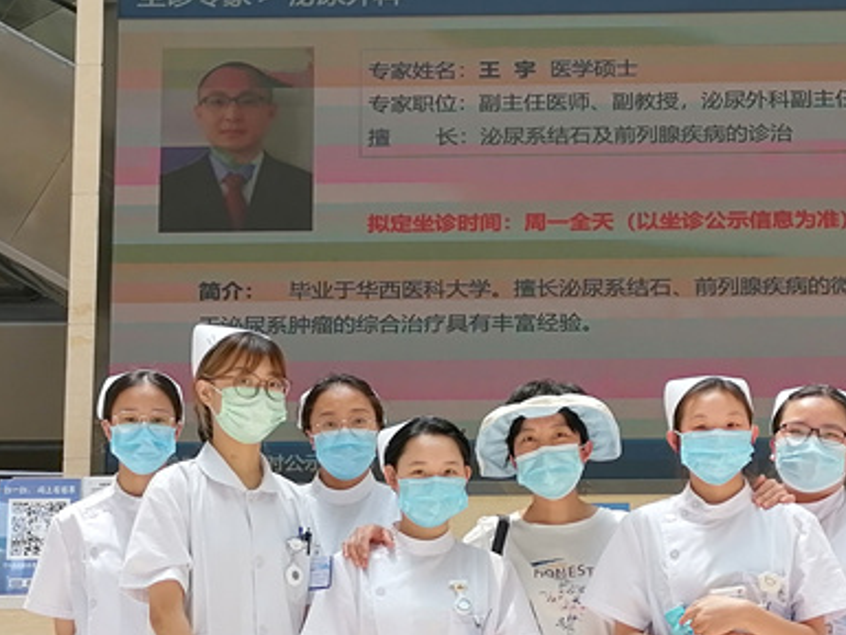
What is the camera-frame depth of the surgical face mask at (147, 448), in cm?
312.0
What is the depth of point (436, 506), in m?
2.890
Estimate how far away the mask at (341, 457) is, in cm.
309.0
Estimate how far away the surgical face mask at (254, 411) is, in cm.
270.0
